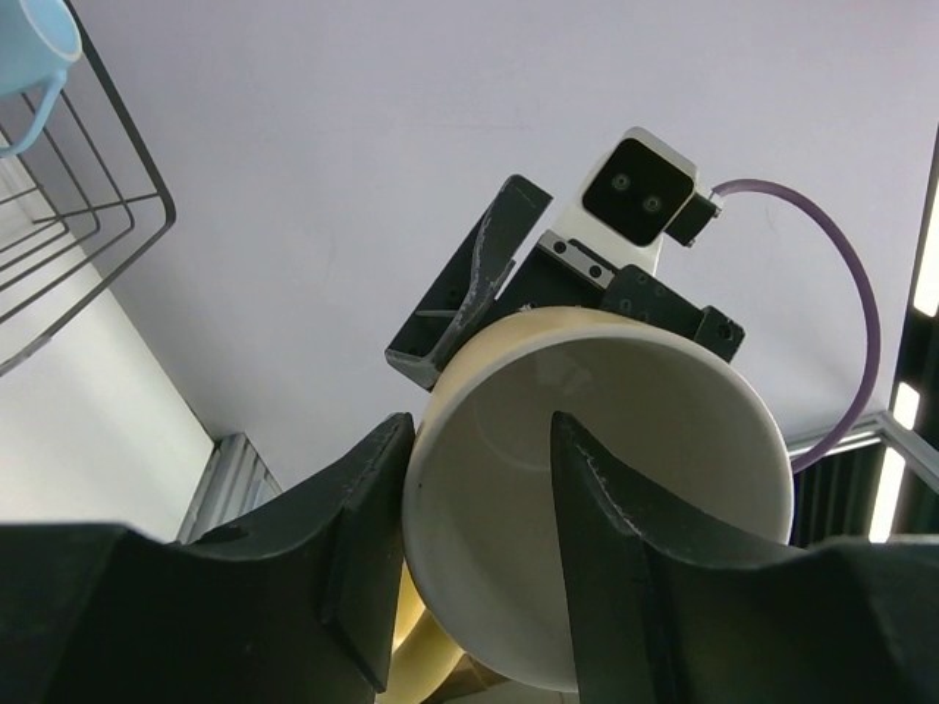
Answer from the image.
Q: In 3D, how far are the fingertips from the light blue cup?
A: 44.6 centimetres
